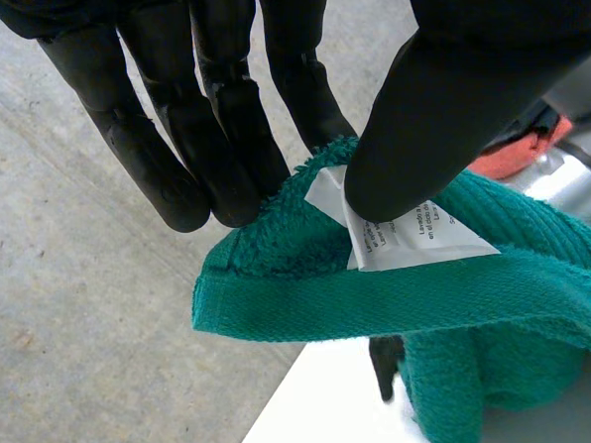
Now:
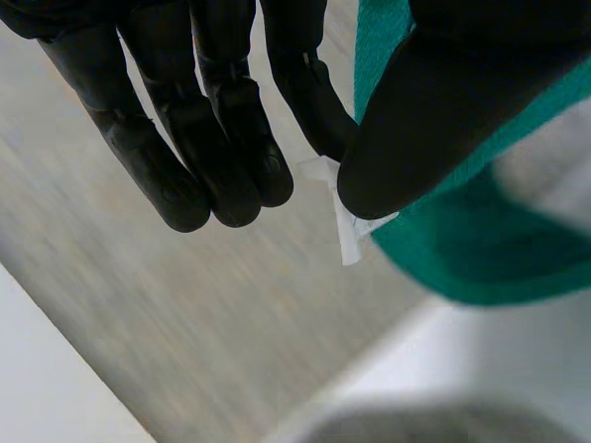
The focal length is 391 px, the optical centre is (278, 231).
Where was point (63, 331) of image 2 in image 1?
out of view
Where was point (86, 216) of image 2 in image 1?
out of view
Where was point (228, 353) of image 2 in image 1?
out of view
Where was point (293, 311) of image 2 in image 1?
out of view
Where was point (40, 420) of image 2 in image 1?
out of view
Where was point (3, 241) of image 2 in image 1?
out of view
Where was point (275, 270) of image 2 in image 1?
out of view
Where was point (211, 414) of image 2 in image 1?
out of view
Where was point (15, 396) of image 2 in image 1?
out of view
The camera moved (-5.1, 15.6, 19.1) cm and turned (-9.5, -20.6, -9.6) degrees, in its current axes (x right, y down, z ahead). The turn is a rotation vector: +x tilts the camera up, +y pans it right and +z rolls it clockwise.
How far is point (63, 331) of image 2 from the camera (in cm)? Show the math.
Match in image 1: out of view, so can't triangulate
Depth by eye ~ 53.4 cm
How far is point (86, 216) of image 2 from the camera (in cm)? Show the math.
Match in image 1: out of view, so can't triangulate
Depth by eye ~ 53.4 cm
